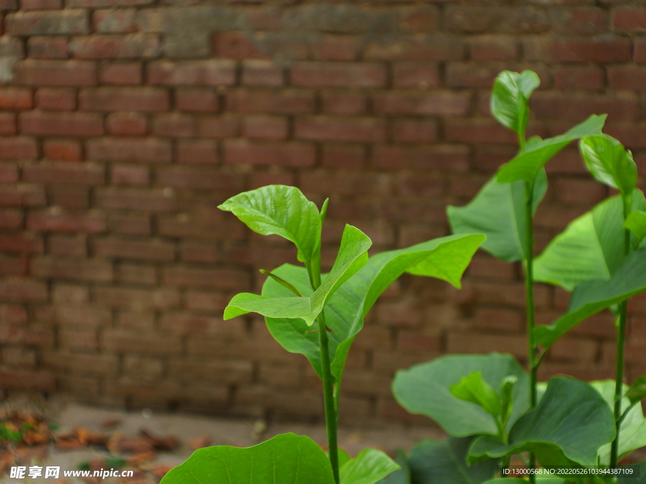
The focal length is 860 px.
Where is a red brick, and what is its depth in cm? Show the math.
Position in the image: (585, 106)
Opposite edges: (530, 104), (639, 109)
Size in pixels = √((639 - 530)² + (109 - 104)²) = 109 px
True size ≈ 24.0 cm
Depth = focal length × true size / size in pixels = 860 × 24.0 / 109 = 189.4 cm
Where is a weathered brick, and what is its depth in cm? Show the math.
Position in the image: (192, 73)
Opposite edges: (146, 74), (235, 72)
Size in pixels = √((235 - 146)² + (74 - 72)²) = 89 px
True size ≈ 21.2 cm
Depth = focal length × true size / size in pixels = 860 × 21.2 / 89 = 204.9 cm
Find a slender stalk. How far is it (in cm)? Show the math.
Position in the image: (619, 350)
Opposite edges: (614, 466), (627, 201)
Size in pixels = √((627 - 614)² + (466 - 201)²) = 265 px
True size ≈ 35.4 cm
Depth = focal length × true size / size in pixels = 860 × 35.4 / 265 = 114.9 cm
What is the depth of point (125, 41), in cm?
204.9
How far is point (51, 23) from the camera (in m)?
2.086
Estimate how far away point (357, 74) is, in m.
1.968
